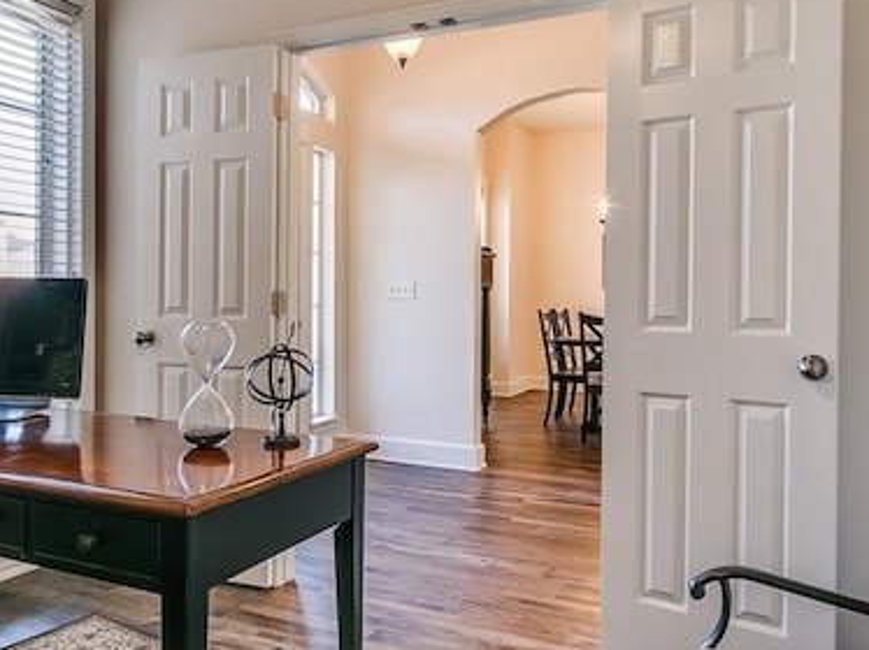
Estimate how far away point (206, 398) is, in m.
1.758
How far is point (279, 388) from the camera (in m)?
1.855
